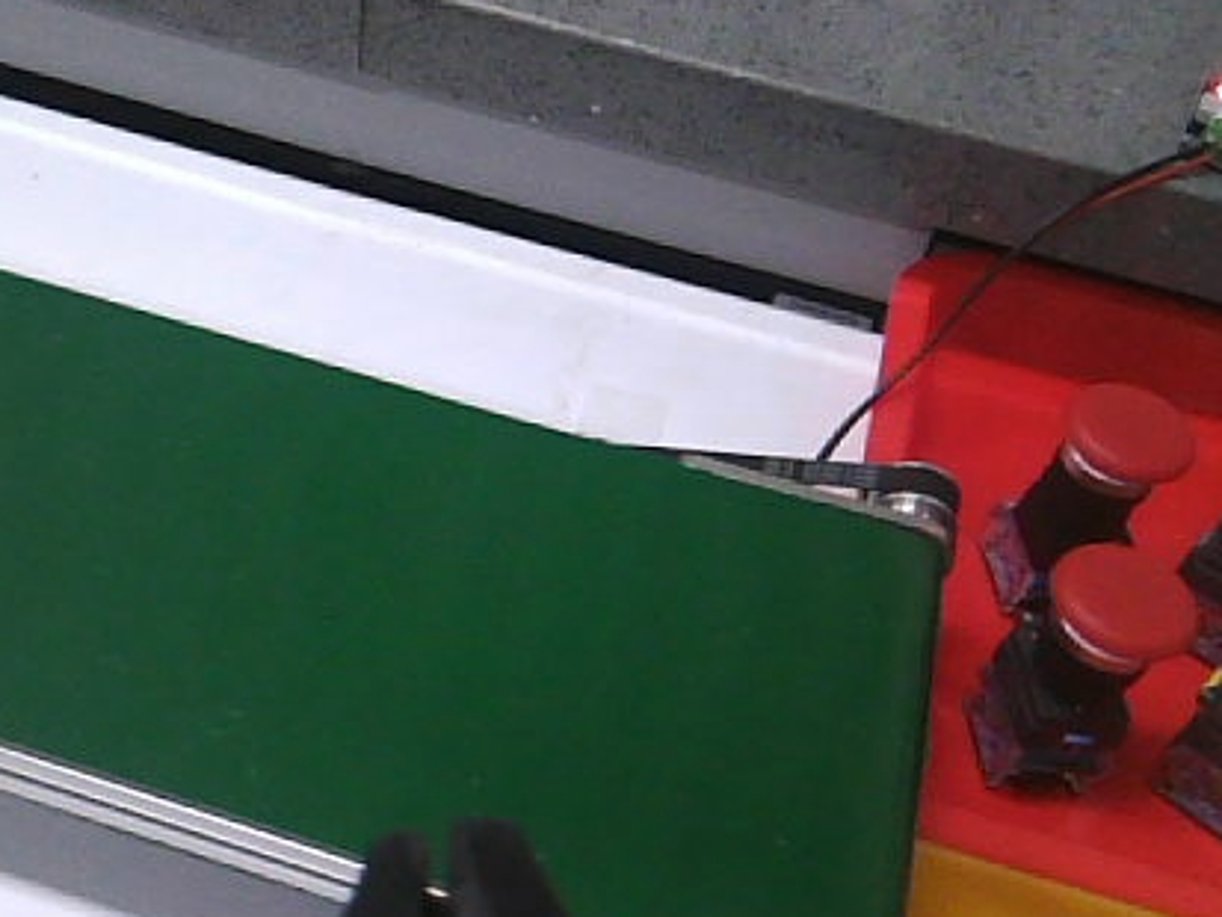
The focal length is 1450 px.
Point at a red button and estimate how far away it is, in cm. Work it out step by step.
Location: (1128, 610)
Opposite edges: (1093, 544), (1151, 660)
Span in the image = √((1151 − 1093)² + (660 − 544)²) = 130 px
True span ≈ 3.6 cm
Depth = focal length × true span / span in the image = 1450 × 3.6 / 130 = 40.2 cm
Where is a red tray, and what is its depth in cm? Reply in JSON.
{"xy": [1048, 329], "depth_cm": 54.1}
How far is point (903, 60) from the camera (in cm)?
51.3
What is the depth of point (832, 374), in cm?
54.7
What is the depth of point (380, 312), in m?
0.549
